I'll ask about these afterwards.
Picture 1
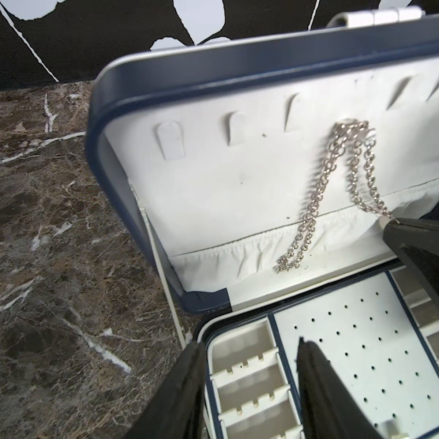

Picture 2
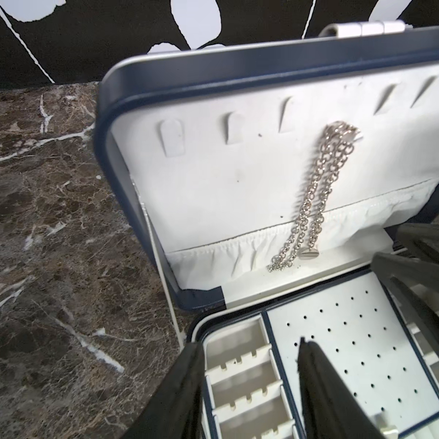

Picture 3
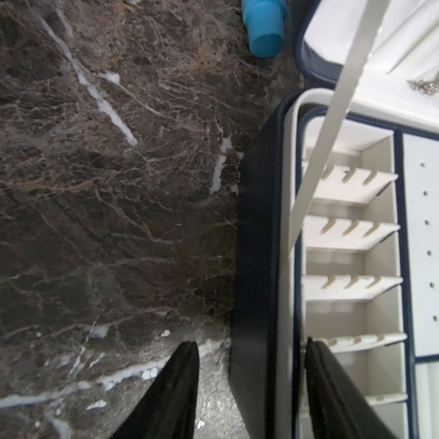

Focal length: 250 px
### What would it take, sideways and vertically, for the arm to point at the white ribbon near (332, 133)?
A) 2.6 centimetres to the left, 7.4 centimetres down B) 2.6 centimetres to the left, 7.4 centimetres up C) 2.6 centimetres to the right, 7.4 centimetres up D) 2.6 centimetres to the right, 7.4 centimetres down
C

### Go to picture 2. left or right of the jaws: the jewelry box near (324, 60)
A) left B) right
B

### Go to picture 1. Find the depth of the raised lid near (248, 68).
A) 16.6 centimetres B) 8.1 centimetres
B

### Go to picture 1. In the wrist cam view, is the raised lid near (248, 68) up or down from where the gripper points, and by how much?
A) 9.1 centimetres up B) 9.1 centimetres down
A

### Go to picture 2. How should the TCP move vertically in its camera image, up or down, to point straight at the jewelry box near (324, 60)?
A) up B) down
A

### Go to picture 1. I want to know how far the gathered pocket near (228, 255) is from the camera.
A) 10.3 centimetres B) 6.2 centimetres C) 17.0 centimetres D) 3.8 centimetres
C

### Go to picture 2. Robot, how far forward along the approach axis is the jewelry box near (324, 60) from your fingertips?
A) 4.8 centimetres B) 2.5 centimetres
A

